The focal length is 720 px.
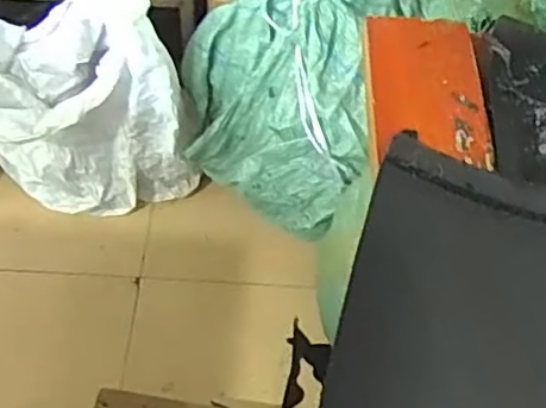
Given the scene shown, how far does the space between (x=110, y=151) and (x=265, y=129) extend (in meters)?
0.380

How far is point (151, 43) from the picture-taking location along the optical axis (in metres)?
1.405

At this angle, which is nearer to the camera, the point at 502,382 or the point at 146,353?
the point at 502,382

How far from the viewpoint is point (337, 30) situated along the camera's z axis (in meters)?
1.415

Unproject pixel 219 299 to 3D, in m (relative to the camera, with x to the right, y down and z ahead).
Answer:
(-0.125, 0.222, 1.696)

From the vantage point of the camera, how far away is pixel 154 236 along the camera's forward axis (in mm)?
1743

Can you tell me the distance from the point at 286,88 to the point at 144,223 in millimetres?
506

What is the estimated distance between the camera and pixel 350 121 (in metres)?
1.438

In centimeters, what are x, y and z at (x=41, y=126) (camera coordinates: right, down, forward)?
(-46.7, -15.6, 143.8)

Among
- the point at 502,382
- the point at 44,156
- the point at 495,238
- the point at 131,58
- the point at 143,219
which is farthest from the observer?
the point at 143,219

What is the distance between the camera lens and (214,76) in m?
1.565

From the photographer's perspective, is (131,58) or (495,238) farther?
(131,58)

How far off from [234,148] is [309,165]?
0.215m

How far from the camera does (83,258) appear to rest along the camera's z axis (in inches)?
66.64

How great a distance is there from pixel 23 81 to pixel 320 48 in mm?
649

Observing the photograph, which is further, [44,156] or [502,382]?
[44,156]

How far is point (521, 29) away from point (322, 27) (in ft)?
2.304

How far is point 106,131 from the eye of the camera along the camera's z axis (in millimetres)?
1626

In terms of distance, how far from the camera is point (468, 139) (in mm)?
686

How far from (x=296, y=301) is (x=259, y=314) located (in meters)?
0.090

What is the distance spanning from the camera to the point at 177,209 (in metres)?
1.756

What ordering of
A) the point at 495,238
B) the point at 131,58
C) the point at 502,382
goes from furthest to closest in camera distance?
the point at 131,58 → the point at 495,238 → the point at 502,382

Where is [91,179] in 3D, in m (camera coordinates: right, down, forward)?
(-0.422, -0.059, 1.666)
